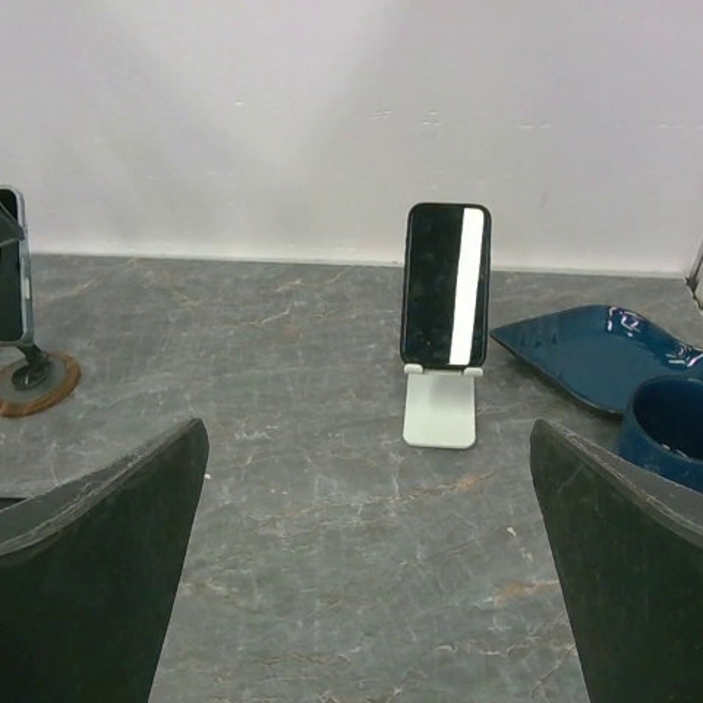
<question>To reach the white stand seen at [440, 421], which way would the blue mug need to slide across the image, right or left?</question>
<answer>left</answer>
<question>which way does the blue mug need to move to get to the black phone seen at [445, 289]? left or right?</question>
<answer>left</answer>
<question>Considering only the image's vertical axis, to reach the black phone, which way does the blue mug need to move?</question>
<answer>up</answer>
